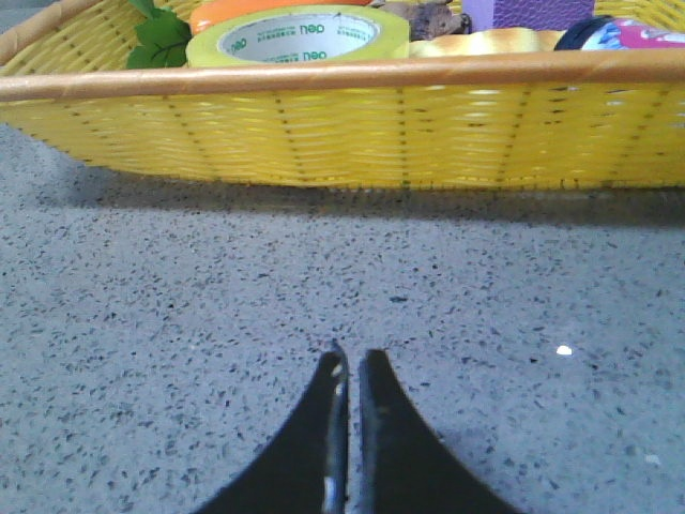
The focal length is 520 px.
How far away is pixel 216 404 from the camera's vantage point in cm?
16.5

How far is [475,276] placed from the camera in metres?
0.199

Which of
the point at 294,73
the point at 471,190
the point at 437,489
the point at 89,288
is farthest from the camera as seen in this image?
the point at 471,190

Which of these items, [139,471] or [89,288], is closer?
[139,471]

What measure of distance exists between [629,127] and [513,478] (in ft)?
0.409

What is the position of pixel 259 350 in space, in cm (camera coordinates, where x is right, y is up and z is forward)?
(-3.0, -3.6, 18.0)

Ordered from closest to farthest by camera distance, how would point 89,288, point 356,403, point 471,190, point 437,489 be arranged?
1. point 437,489
2. point 356,403
3. point 89,288
4. point 471,190

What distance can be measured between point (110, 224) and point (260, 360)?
0.387 ft

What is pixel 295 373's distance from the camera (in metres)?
0.172

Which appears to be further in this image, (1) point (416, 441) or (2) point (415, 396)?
(2) point (415, 396)

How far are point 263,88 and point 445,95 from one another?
6.4cm

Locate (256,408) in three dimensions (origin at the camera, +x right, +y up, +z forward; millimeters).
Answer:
(-28, -50, 162)

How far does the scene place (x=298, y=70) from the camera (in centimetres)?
18.2

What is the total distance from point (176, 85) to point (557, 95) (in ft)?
0.436

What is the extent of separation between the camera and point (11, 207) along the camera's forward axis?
0.265 m

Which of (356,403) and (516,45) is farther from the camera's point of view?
(516,45)

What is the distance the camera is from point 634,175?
21.3 centimetres

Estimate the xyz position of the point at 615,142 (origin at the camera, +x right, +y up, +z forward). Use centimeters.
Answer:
(9.9, 3.8, 19.4)

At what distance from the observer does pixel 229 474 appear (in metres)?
0.147

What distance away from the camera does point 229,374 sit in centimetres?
17.3

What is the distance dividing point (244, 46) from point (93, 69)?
0.327 ft

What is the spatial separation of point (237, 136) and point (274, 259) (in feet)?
0.176

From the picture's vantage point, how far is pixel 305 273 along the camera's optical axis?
20.9 centimetres
